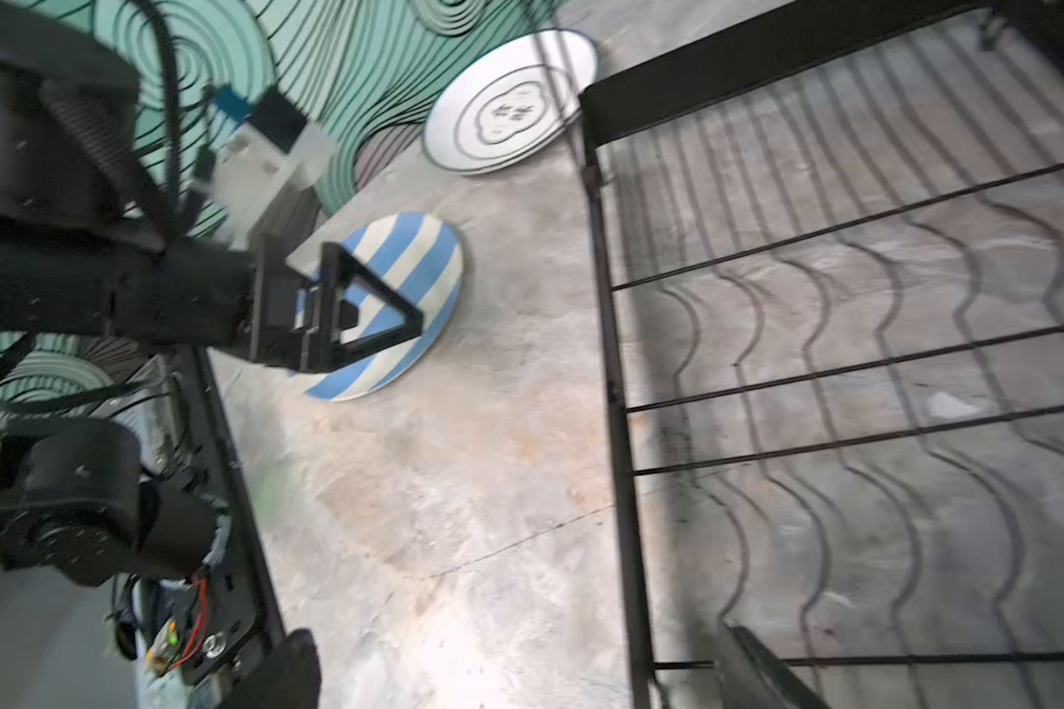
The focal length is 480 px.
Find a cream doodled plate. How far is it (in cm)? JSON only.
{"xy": [492, 117], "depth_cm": 52.6}
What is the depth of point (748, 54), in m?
0.346
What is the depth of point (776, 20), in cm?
33.0
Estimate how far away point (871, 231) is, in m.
0.297
